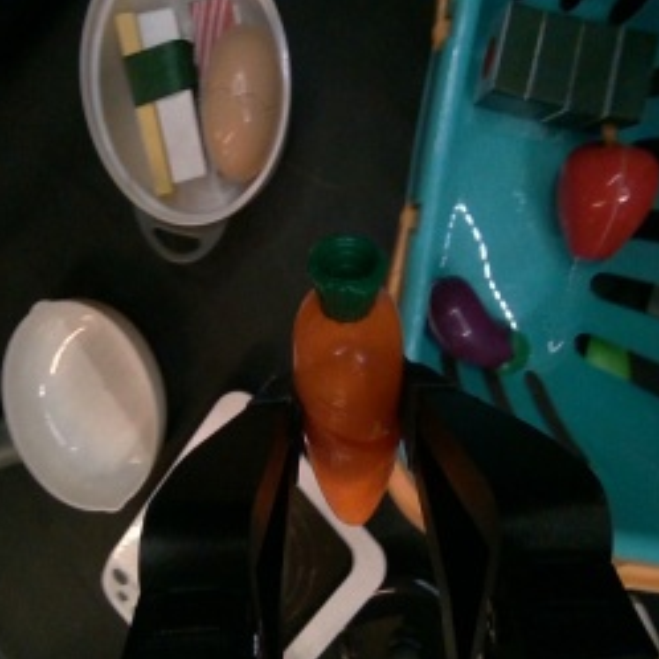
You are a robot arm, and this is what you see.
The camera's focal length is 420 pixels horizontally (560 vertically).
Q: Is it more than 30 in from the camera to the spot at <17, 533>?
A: No.
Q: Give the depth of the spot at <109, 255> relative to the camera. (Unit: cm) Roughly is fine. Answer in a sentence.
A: The camera is separated from the spot at <109, 255> by 30 cm.
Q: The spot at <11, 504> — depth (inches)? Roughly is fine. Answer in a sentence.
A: The spot at <11, 504> is at a depth of 13 in.
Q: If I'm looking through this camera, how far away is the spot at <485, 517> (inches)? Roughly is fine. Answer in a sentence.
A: In camera coordinates, the spot at <485, 517> has a depth of 3 in.
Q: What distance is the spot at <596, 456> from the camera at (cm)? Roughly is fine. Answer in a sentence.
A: The depth of the spot at <596, 456> is 24 cm.
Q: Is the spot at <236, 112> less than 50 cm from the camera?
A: Yes.
